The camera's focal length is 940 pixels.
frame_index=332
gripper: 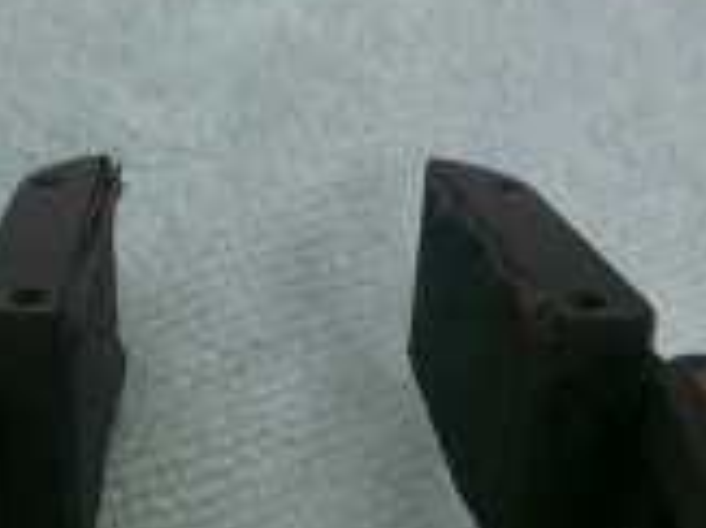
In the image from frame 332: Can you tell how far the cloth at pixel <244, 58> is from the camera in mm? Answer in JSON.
{"value_mm": 141}
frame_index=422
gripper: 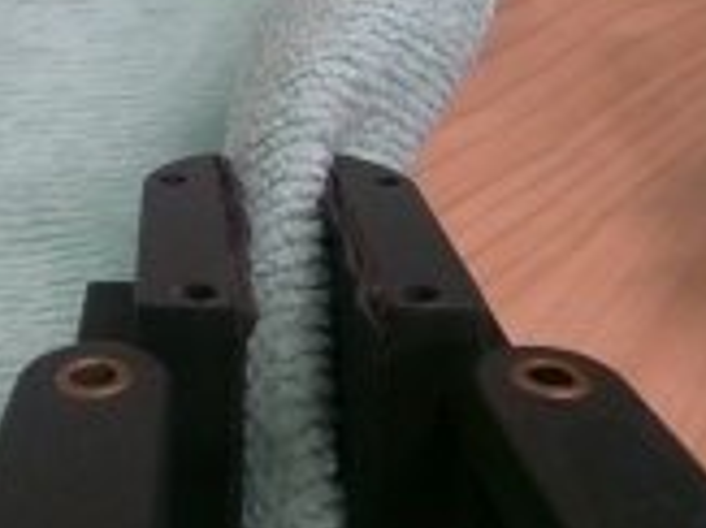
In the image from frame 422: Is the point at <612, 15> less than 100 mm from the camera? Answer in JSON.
{"value": false}
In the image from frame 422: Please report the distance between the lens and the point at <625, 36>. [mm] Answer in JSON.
{"value_mm": 266}
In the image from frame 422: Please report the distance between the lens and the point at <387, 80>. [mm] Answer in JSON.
{"value_mm": 131}
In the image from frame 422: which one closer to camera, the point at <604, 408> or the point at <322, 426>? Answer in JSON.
{"value": "point at <604, 408>"}
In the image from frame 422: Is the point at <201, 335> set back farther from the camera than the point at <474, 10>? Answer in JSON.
{"value": false}
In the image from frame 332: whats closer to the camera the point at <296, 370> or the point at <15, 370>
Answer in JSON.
{"value": "point at <15, 370>"}
